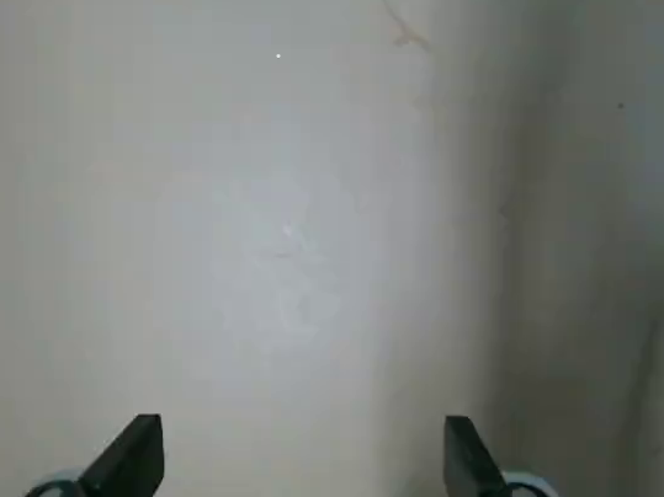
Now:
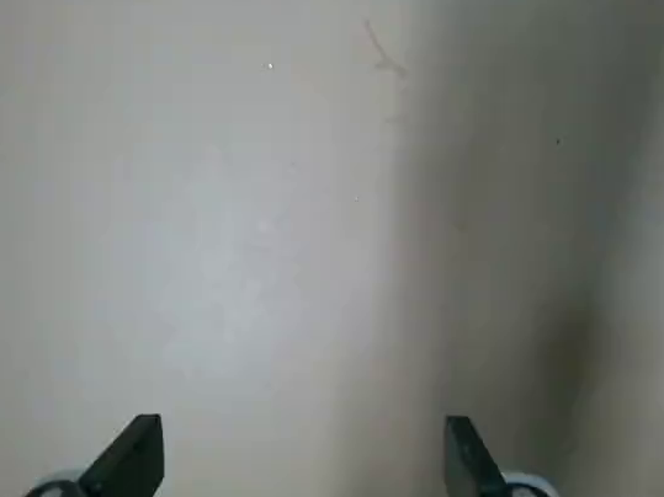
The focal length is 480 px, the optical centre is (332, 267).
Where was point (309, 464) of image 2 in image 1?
[361, 472]
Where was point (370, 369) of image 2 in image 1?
[417, 374]
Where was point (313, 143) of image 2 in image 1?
[334, 137]
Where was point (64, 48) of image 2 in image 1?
[67, 65]
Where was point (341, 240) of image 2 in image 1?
[374, 240]
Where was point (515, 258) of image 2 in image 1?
[575, 245]
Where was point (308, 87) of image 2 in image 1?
[323, 76]
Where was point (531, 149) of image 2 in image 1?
[587, 118]
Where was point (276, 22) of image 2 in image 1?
[280, 7]
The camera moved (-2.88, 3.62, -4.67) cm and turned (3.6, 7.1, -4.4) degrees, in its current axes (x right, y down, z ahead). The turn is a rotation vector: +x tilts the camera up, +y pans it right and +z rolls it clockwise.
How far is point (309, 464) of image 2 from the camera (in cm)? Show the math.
Match in image 1: (361, 472)
Lens distortion: small
Without the rotation = (361, 472) rotated by (-3.6, -7.1, 4.4) degrees = (284, 509)
Shift in y = 509 - 464 = 45 px
Pixels from centre = 509 - 267 = 242 px
Depth = (focal length · move down - pixels from centre · move ahead) / shift = (480 · 3.62 - 242 · (-4.67)) / 45 = (1737.6 - (-1130.14)) / 45 = 2867.74 / 45 = 63.7 cm
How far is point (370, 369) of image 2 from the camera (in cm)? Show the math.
Match in image 1: (417, 374)
Lens distortion: small
Without the rotation = (417, 374) rotated by (-3.6, -7.1, 4.4) degrees = (348, 409)
Shift in y = 409 - 369 = 40 px
Pixels from centre = 409 - 267 = 142 px
Depth = (focal length · move down - pixels from centre · move ahead) / shift = (480 · 3.62 - 142 · (-4.67)) / 40 = (1737.6 - (-663.14)) / 40 = 2400.74 / 40 = 60.0 cm
